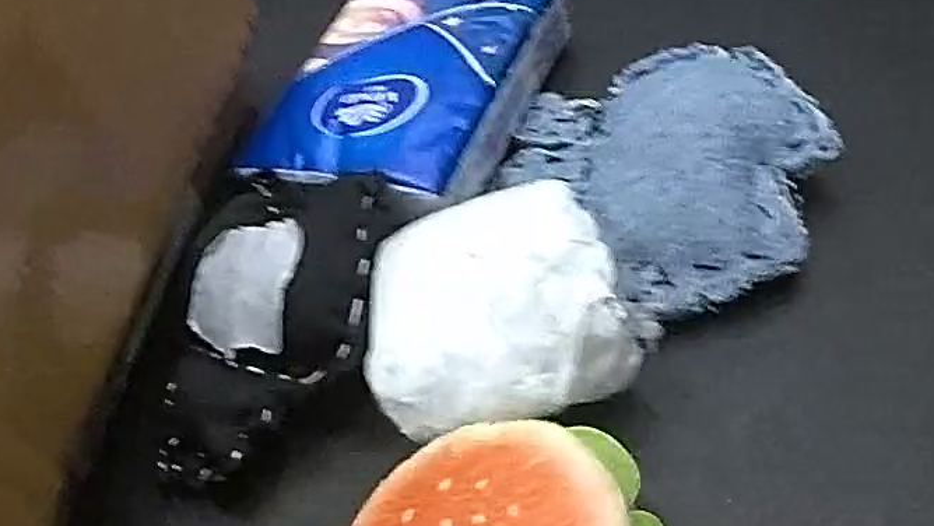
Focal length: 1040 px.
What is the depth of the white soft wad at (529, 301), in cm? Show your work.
True size ≈ 4.1 cm
Edges: (367, 353), (619, 273)
Apparent size = √((619 - 367)² + (353 - 273)²) = 264 px
Distance = focal length · true size / apparent size = 1040 · 4.1 / 264 = 16.2 cm
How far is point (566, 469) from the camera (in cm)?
13.2
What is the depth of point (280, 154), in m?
0.198
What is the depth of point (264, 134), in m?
0.203
